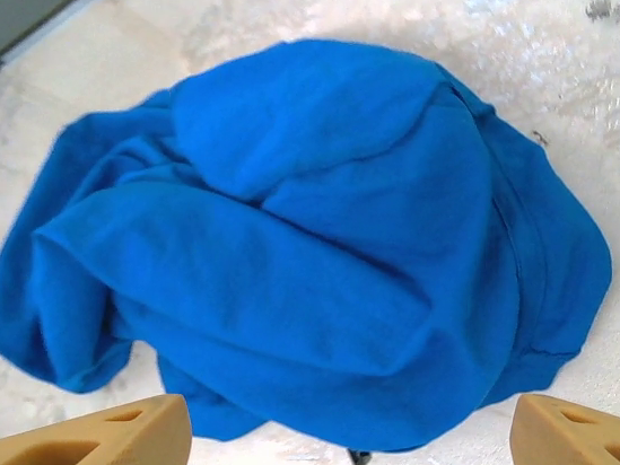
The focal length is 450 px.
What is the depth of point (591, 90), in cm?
22.2
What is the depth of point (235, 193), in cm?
24.7
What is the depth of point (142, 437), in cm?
7.5
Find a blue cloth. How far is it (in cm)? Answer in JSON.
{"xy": [351, 263], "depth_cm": 22.4}
